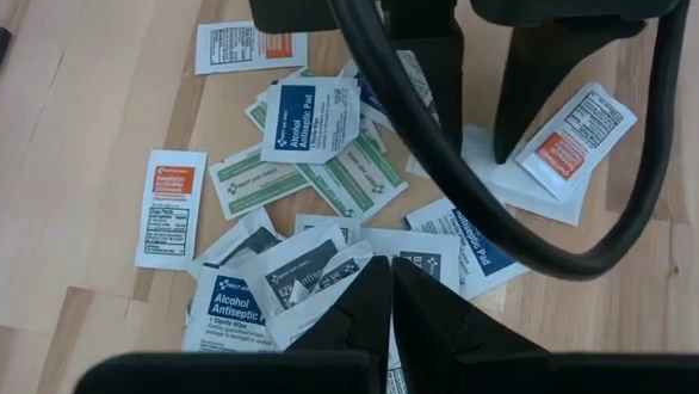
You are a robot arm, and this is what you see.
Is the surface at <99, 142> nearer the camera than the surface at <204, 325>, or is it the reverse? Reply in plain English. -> The surface at <204, 325> is closer to the camera.
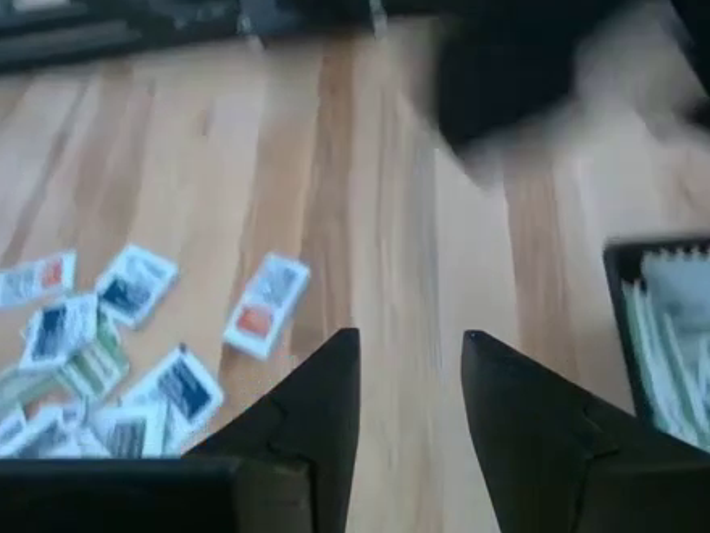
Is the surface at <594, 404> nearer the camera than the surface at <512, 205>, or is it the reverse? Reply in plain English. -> The surface at <594, 404> is closer to the camera.
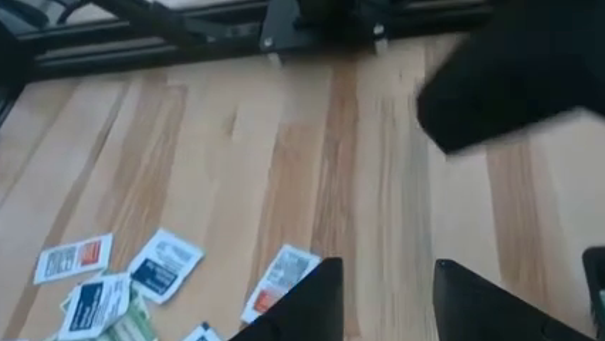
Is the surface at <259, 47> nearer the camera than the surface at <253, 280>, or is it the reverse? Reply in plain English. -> The surface at <253, 280> is closer to the camera.
